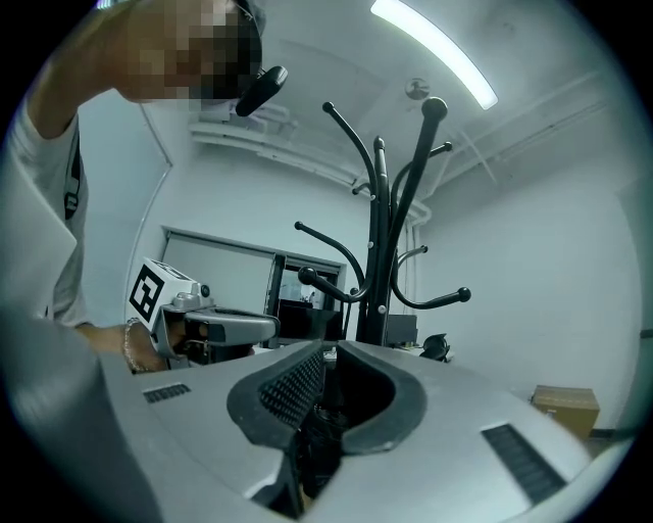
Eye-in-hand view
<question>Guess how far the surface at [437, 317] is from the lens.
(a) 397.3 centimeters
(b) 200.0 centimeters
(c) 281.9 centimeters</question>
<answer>b</answer>
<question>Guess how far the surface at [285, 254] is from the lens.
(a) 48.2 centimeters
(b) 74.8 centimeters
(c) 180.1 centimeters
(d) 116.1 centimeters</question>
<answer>c</answer>
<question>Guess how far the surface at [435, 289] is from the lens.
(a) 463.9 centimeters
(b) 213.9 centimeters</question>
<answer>b</answer>
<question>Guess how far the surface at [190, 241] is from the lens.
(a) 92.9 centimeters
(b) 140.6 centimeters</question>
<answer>b</answer>
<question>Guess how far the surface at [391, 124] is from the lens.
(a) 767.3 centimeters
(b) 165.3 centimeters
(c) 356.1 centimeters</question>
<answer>b</answer>
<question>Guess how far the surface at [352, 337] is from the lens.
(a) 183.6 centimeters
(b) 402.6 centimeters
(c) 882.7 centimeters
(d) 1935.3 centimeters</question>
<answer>a</answer>
